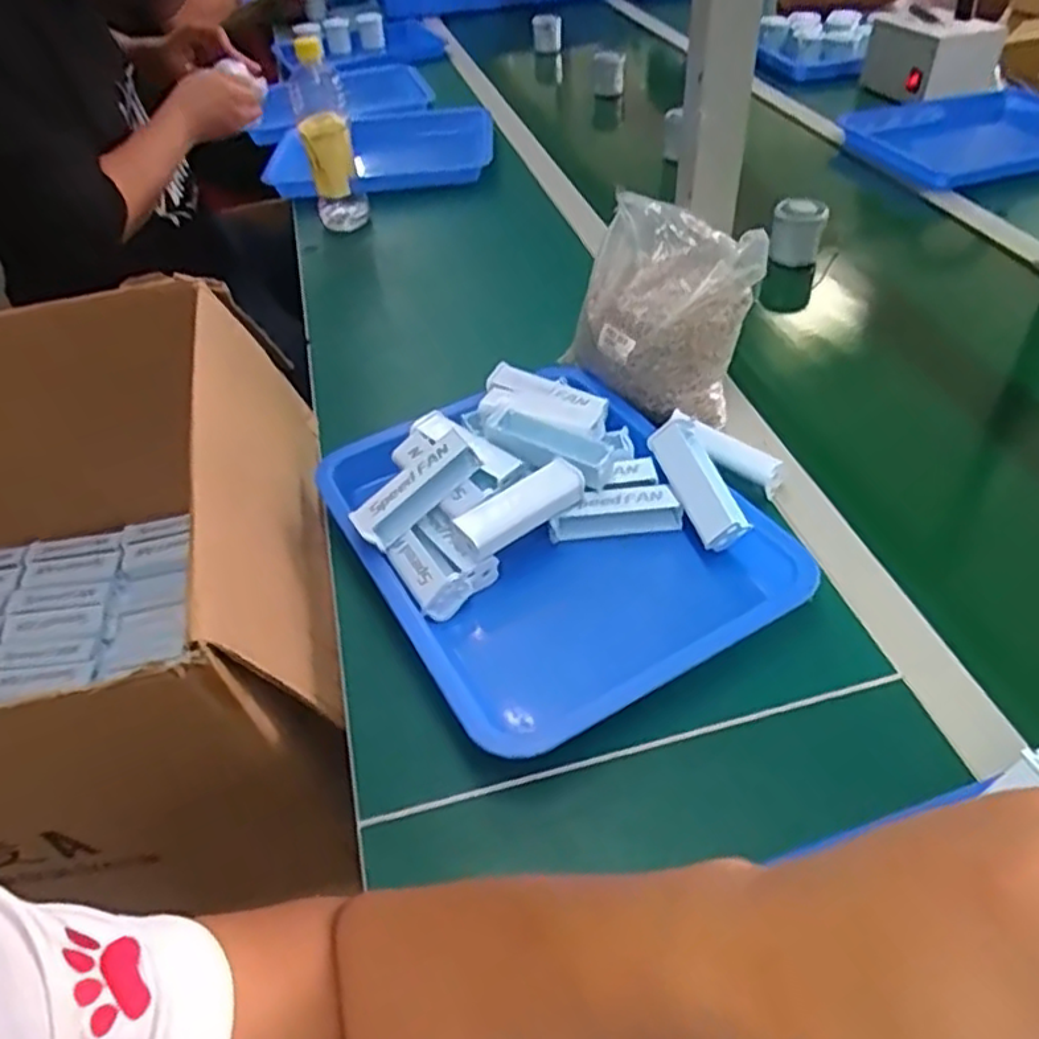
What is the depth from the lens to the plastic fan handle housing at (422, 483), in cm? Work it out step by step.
Edges: (362, 538), (471, 446)
Real size parallel to the image plane ~ 10.3 cm
Size in the image = sqrt((471 - 362)**2 + (538 - 446)**2) = 143 px
Focal length ~ 790 px
Distance from the camera = focal length * real size / size in the image = 790 * 10.3 / 143 = 56.9 cm
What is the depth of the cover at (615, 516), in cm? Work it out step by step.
Edges: (549, 521), (681, 508)
Real size parallel to the image plane ~ 10.0 cm
Size in the image = sqrt((681 - 549)**2 + (521 - 508)**2) = 133 px
Distance from the camera = focal length * real size / size in the image = 790 * 10.0 / 133 = 59.4 cm
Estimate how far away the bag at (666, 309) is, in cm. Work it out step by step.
Edges: (694, 215), (639, 409)
Real size parallel to the image plane ~ 17.3 cm
Size in the image = sqrt((694 - 639)**2 + (409 - 215)**2) = 202 px
Distance from the camera = focal length * real size / size in the image = 790 * 17.3 / 202 = 67.7 cm
